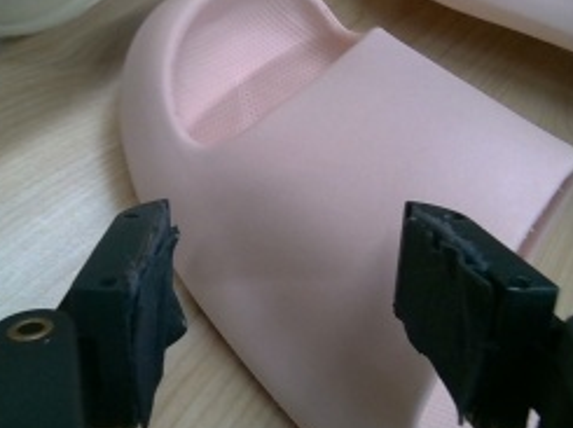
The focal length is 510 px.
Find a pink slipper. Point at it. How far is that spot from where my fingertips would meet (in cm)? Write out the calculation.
Where the fingertips would meet: pixel (279, 267), depth ≈ 11.4 cm
Pink slipper: pixel (300, 125), depth ≈ 14.0 cm
Forward = object depth - fingertip depth = 14.0 - 11.4 = 2.6 cm
Right of the fingertips ≈ 0.8 cm
Down from the fingertips ≈ -3.8 cm
Total distance = sqrt(forward^2 + right^2 + down^2) = sqrt(2.6^2 + 0.8^2 + (-3.8)^2) = 4.7 cm
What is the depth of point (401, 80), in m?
0.146
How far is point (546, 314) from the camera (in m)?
0.071
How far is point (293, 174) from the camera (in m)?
0.135
